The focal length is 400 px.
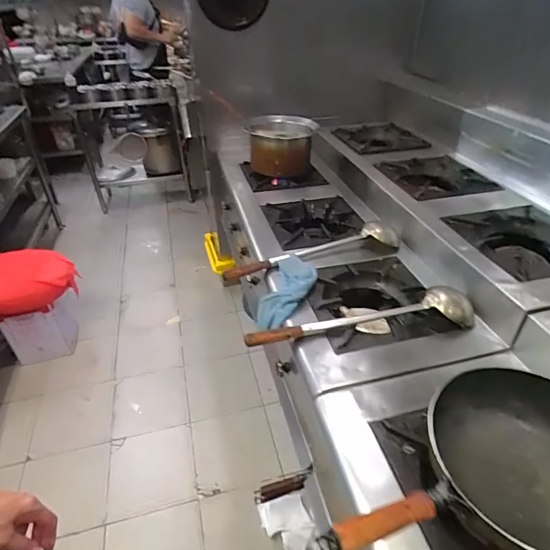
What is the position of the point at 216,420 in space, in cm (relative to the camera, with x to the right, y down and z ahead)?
(-23.4, 57.6, 157.8)

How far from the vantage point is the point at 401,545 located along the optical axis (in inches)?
21.11

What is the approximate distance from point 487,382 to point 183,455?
1.189 meters

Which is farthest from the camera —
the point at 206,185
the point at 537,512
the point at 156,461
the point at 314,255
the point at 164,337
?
the point at 206,185

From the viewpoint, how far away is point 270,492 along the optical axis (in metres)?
1.242

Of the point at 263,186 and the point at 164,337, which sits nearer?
the point at 263,186

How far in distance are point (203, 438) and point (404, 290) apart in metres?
0.992

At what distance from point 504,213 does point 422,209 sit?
0.215 m

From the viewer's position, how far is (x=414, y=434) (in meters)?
0.657

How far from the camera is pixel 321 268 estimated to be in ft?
3.531

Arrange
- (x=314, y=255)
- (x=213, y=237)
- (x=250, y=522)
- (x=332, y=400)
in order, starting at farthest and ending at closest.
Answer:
1. (x=213, y=237)
2. (x=250, y=522)
3. (x=314, y=255)
4. (x=332, y=400)

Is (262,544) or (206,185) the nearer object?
(262,544)

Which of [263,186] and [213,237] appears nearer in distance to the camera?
[263,186]

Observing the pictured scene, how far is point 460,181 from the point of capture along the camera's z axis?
1.229 metres

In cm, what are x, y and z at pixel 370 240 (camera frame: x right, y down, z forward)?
(27.1, -9.9, 112.2)

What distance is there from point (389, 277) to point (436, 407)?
48.0 centimetres

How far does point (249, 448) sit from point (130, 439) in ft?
1.515

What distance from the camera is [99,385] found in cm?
173.6

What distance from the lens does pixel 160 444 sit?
151.5cm

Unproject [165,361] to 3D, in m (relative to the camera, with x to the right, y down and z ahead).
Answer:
(-0.520, 0.409, 1.879)

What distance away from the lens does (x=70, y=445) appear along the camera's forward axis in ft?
4.972

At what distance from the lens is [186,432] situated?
1.549 metres

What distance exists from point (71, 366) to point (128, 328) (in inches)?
13.78
